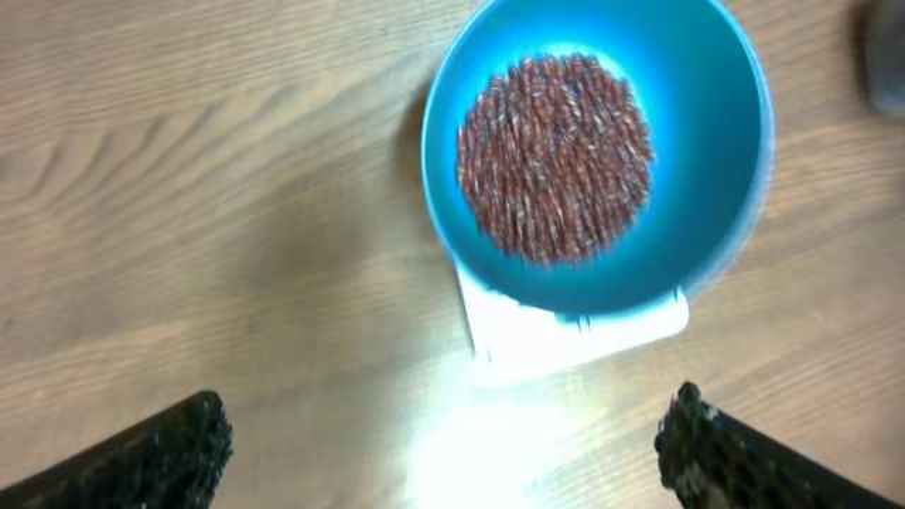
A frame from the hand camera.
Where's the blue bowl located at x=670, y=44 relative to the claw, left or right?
Looks like right.
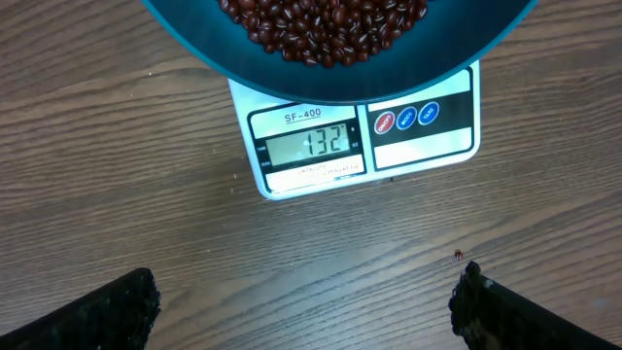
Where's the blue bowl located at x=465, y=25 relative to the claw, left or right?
Looks like right.
